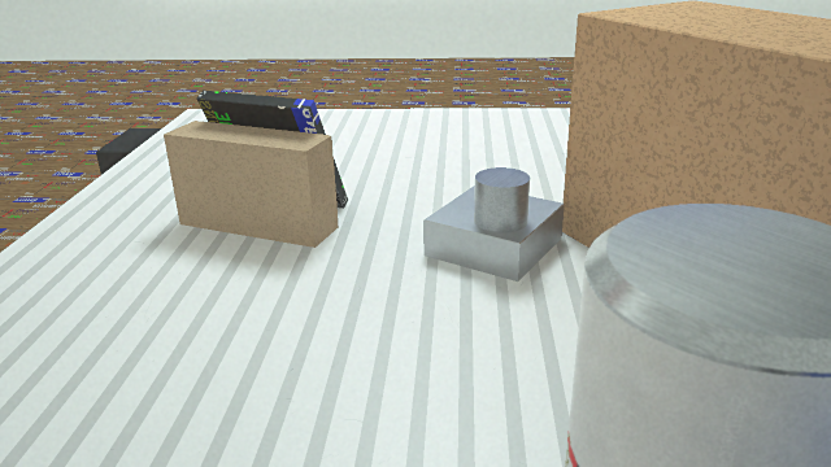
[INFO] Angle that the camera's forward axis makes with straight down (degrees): 64
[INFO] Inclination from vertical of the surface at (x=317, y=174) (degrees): 0
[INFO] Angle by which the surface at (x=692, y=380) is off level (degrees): 90
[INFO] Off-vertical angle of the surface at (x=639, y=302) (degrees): 45
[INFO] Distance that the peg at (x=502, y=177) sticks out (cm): 2.7
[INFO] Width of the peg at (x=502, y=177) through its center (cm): 3.0
